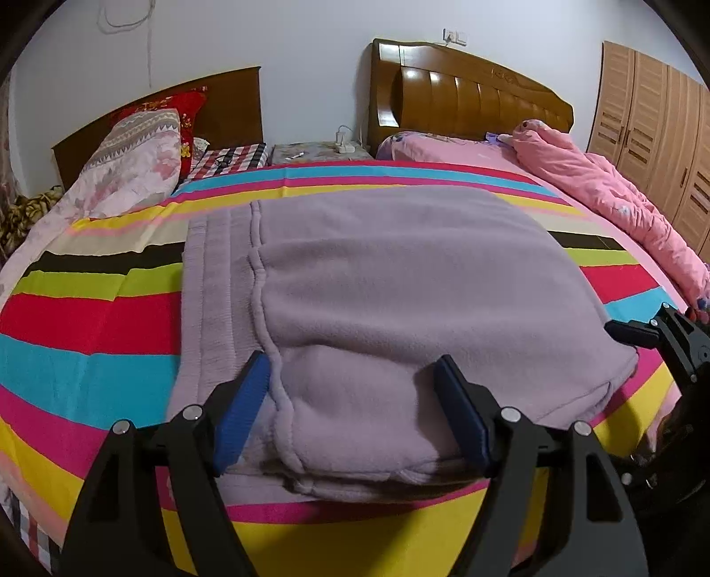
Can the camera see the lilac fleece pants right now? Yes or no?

yes

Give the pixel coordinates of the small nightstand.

(320, 153)

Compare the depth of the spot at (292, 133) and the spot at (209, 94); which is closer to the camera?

Should be the spot at (209, 94).

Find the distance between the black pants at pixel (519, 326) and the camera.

I can't tell, because I don't see any black pants.

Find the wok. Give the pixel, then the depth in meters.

I don't see a wok.

